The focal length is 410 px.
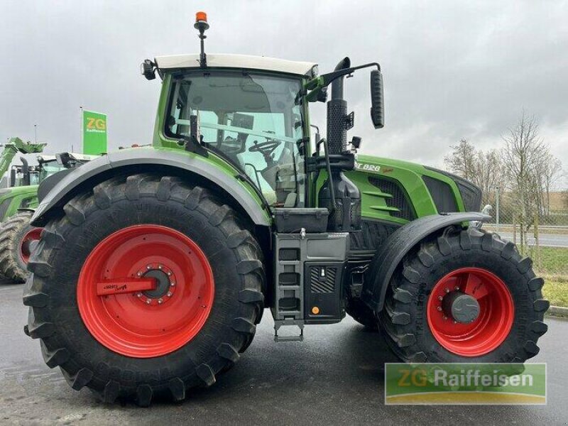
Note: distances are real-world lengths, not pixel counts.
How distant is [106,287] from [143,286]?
25cm

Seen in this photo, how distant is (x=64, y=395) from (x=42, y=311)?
0.72 m

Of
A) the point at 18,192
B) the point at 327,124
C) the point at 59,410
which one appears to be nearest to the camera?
the point at 59,410

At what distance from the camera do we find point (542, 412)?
9.16 ft

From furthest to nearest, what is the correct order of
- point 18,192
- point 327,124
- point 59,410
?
point 18,192 → point 327,124 → point 59,410

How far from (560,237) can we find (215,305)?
19846 mm

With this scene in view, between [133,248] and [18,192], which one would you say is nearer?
[133,248]

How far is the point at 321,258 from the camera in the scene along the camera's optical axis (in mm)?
3070

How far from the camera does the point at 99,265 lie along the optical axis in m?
2.89

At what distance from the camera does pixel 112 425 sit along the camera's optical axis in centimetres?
254

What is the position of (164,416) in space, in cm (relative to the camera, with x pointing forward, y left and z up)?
(266, 78, -132)

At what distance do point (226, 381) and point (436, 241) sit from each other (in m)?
1.96

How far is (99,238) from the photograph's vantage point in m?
2.77

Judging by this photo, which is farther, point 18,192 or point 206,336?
point 18,192

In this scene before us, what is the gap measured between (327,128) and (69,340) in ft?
8.02

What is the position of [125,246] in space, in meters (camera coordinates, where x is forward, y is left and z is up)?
(2.96, 1.14, -0.24)

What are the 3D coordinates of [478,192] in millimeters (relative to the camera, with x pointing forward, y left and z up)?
(4070, -1923, 200)

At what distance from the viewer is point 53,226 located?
2787 mm

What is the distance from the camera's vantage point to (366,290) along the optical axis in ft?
10.9

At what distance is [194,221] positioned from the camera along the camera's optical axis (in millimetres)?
2807

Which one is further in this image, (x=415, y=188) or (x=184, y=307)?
(x=415, y=188)

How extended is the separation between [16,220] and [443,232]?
7.45 meters

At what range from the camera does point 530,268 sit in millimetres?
3166
